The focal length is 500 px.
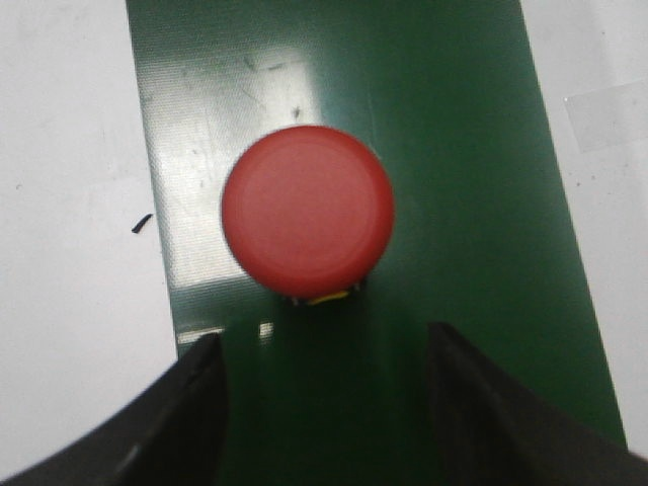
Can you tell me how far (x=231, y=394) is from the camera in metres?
0.174

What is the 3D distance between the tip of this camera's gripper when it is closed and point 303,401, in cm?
6.5

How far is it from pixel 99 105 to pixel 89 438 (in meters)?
0.223

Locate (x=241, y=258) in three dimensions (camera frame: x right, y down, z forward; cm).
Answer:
(-1.6, 0.5, 9.8)

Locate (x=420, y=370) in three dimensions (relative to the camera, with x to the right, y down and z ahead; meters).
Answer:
(0.035, 0.049, 0.176)

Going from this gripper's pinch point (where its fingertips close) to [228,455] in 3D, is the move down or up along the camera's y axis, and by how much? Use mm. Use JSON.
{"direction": "down", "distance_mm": 44}

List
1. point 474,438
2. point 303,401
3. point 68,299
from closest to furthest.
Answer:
point 474,438, point 303,401, point 68,299

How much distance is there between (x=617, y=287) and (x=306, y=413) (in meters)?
0.174

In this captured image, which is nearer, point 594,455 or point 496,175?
point 594,455

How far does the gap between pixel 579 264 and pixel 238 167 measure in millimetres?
137

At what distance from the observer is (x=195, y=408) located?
0.300ft

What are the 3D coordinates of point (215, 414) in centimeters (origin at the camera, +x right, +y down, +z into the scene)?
(-2.2, 3.8, 10.4)

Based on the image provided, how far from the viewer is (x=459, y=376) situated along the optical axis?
0.308ft

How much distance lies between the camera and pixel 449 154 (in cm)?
18.5

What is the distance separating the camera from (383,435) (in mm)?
173

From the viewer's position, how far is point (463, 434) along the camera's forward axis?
3.65 inches

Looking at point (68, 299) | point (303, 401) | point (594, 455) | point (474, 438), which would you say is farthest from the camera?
point (68, 299)

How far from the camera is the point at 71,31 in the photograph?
0.865ft

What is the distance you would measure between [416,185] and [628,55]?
17.1cm

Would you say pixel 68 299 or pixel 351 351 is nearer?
pixel 351 351

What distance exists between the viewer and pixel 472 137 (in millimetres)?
187

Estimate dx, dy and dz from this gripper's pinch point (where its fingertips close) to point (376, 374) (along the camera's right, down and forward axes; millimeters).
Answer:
(16, 18, 59)

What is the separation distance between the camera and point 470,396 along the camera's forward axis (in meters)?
0.088

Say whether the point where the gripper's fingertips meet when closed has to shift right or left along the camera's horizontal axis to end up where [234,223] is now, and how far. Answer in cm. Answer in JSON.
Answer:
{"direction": "left", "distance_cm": 2.0}

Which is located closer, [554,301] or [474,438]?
[474,438]

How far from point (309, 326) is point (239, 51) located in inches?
4.17

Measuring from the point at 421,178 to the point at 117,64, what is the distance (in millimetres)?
177
